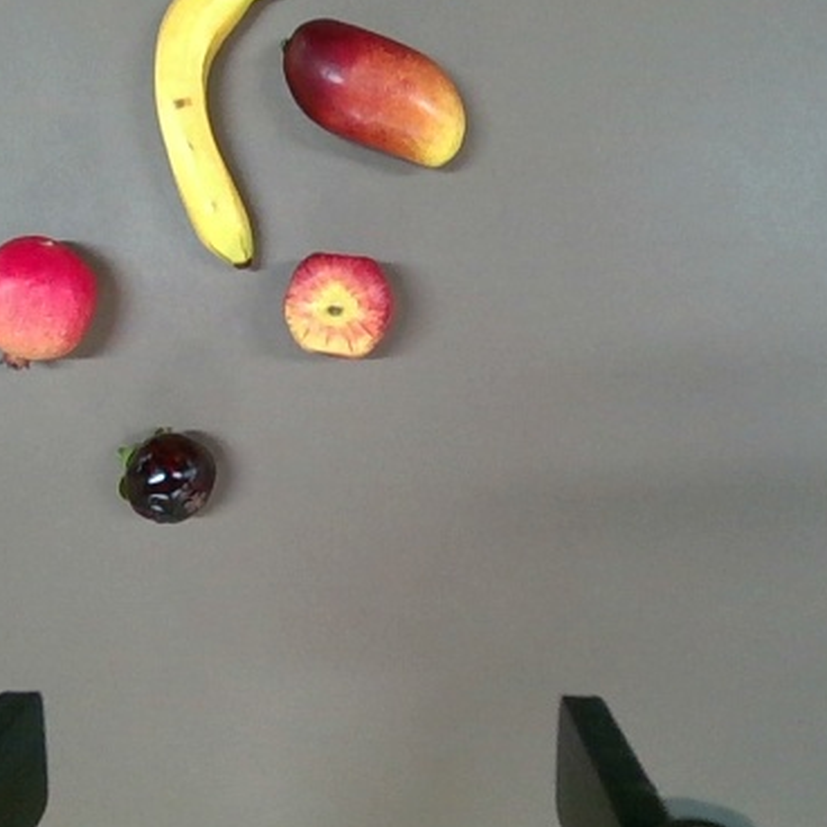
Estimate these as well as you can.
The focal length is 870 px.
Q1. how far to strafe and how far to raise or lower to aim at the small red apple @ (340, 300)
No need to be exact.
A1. Right 0.00 m and up 0.10 m

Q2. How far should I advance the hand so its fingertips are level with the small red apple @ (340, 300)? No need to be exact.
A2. 0.37 m

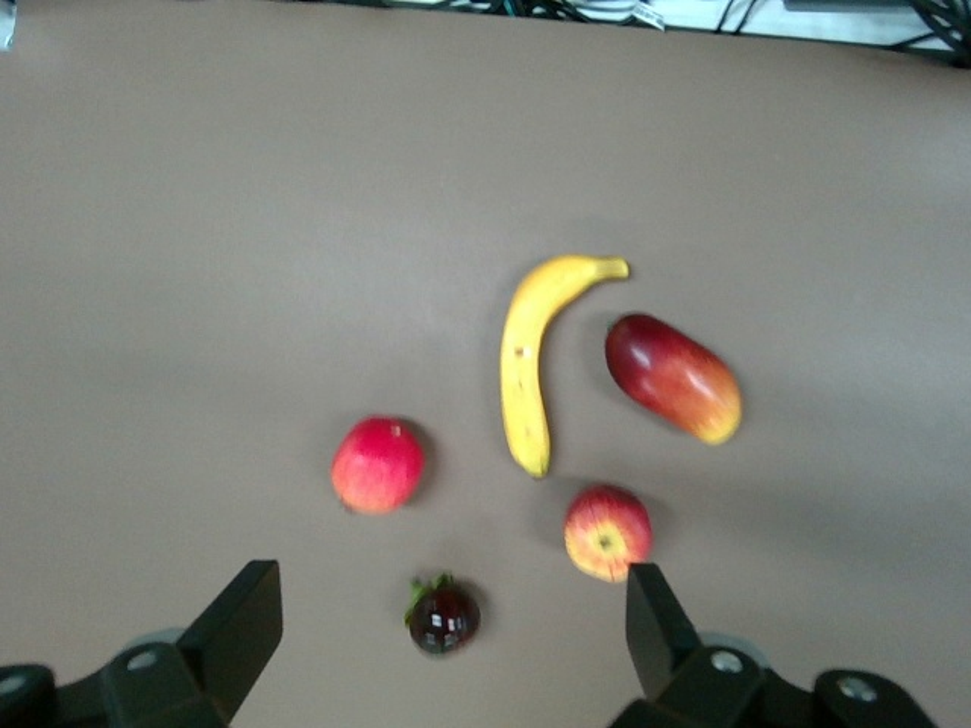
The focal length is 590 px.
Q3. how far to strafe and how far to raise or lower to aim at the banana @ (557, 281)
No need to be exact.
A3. Right 0.06 m and up 0.11 m

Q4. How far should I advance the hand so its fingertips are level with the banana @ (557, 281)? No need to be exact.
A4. 0.32 m

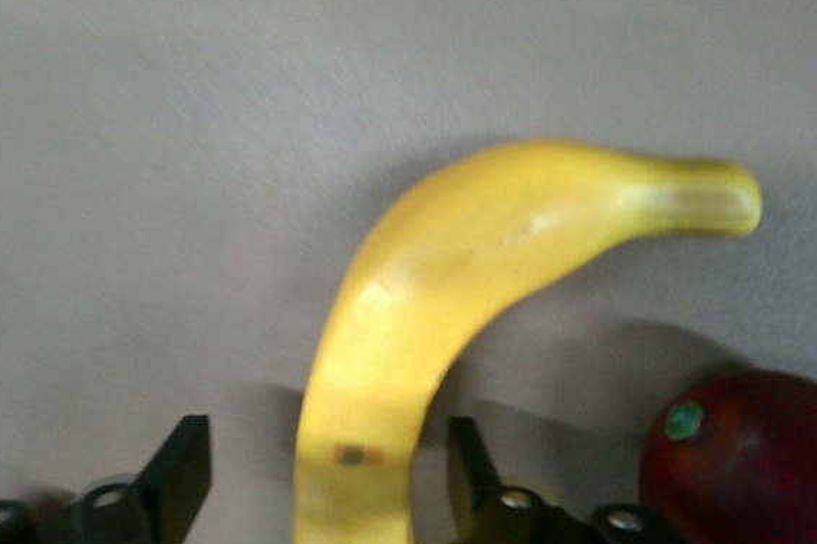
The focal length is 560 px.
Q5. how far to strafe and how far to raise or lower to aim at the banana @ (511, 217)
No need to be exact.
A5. Right 0.05 m and up 0.07 m

